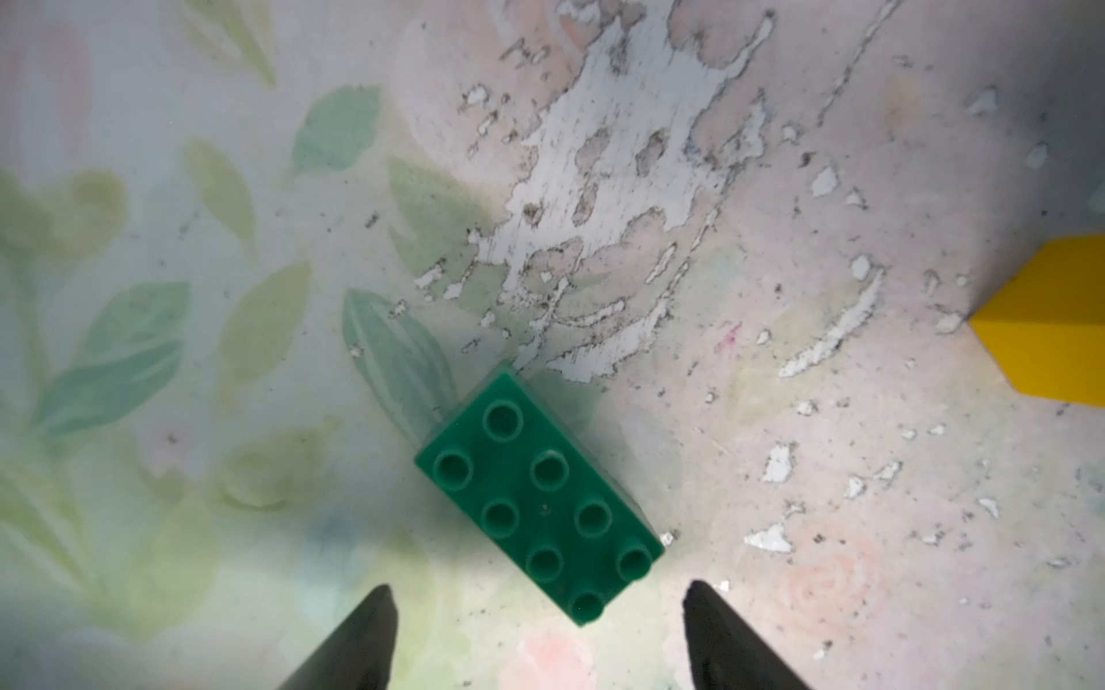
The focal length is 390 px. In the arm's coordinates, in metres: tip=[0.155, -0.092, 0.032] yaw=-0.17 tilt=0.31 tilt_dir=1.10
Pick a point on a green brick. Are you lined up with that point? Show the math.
Green brick: at (538, 508)
Where the gripper would land: (540, 587)
Gap right in the image ~ 0.000 m
Gap up in the image ~ 0.019 m
Image right, in the arm's axes = (cos(yaw), sin(yaw)) = (cos(-0.17), sin(-0.17)) = (0.986, -0.169)
Image up, in the arm's axes = (-sin(yaw), cos(yaw)) = (0.169, 0.986)
Move = gap right * image right + gap up * image up = 0.000 * (0.986, -0.169) + 0.019 * (0.169, 0.986) = (0.003, 0.019) m
Goal = tip + move = (0.155, -0.092) + (0.003, 0.019) = (0.158, -0.073) m
Length of the move = sqrt(0.003**2 + 0.019**2) = 0.019 m
Lined up (within 0.02 m)? 0.019 < 0.02, so yes
